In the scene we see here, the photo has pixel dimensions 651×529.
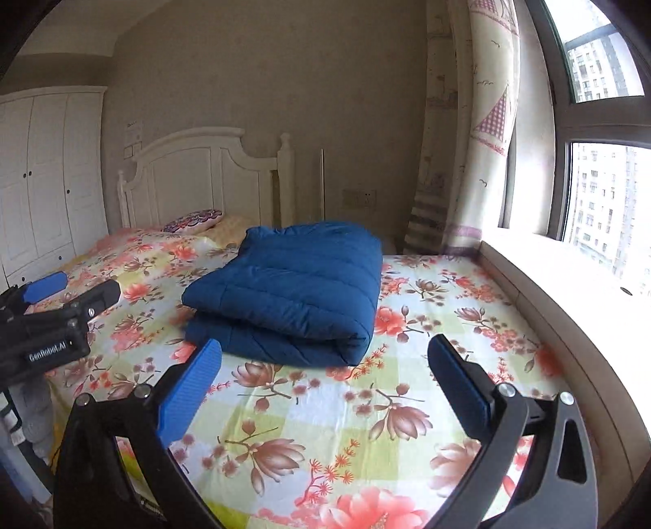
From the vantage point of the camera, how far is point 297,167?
1.25 metres

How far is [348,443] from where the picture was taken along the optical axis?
0.20 metres

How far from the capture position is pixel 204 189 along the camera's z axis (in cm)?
135.6

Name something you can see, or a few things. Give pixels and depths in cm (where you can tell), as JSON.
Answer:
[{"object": "curtain", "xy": [460, 163], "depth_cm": 52.2}, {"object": "window", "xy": [606, 195]}]

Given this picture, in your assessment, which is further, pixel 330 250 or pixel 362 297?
pixel 330 250

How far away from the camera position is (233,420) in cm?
21.6

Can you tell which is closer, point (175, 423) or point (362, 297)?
point (175, 423)

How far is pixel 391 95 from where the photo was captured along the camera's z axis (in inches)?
39.92

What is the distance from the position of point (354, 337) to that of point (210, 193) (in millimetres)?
1416

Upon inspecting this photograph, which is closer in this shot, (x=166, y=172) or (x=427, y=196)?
(x=427, y=196)

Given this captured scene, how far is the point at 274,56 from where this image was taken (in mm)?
1010

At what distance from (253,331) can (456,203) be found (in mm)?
550

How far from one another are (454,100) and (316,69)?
0.73m

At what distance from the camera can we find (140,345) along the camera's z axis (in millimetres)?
306

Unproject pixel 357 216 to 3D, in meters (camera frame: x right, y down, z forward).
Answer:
(0.169, -0.272, 1.301)

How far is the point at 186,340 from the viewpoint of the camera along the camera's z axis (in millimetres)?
330

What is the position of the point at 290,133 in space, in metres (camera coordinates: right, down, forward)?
(-0.181, -0.713, 1.189)

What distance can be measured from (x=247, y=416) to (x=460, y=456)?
219 millimetres
